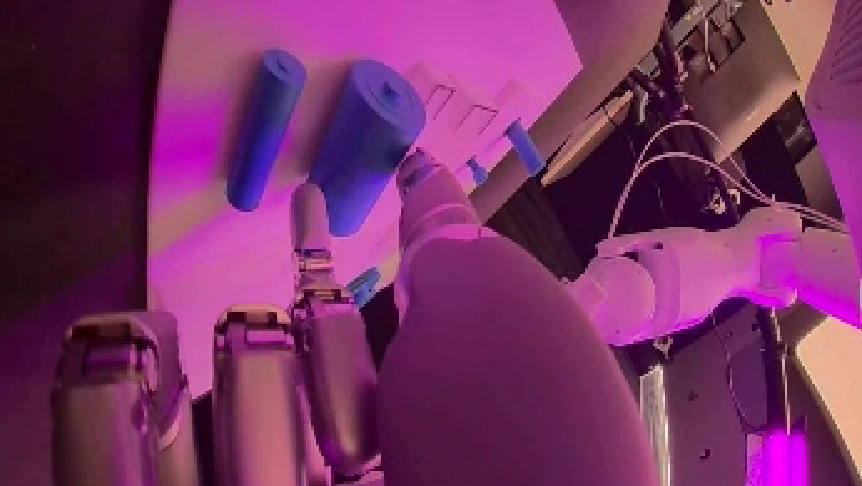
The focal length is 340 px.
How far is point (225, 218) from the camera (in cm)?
14.0
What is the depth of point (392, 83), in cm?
11.9
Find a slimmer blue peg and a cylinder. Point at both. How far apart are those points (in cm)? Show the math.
Slimmer blue peg: pixel (262, 128), depth ≈ 9.5 cm
Cylinder: pixel (364, 143), depth ≈ 12.2 cm
Offset across the image ≈ 3.0 cm
Depth offset = 12.2 - 9.5 = 2.7 cm
Total distance = √(offset across the image² + depth offset²) = √(3.0² + 2.7²) = 4.0 cm
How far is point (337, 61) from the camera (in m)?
0.113
